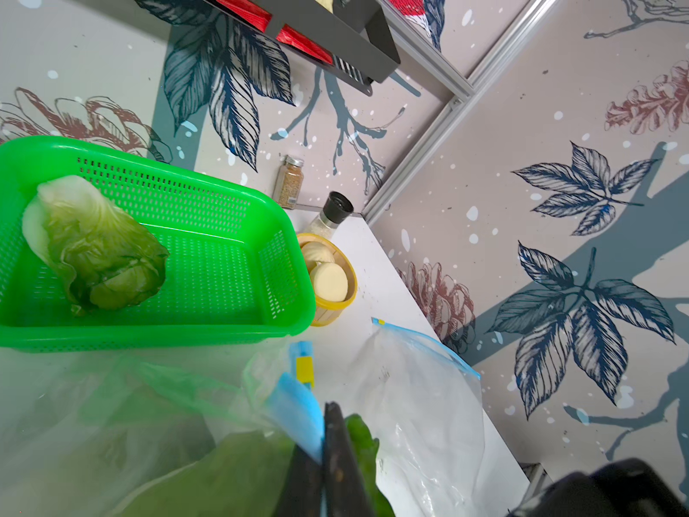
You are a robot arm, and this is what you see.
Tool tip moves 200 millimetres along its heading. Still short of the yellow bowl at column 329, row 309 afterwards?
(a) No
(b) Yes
b

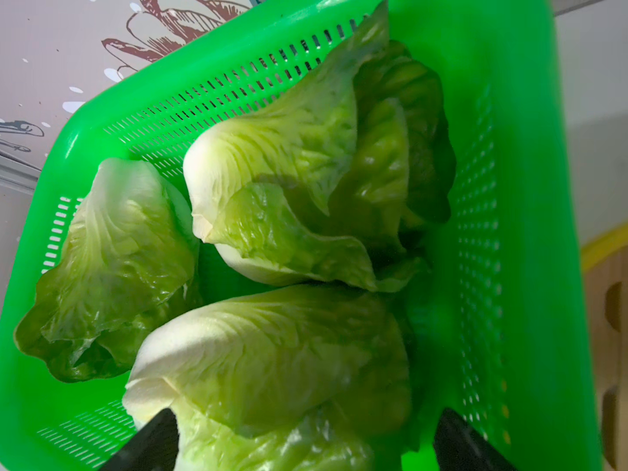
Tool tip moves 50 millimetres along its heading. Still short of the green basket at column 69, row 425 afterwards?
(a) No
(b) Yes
b

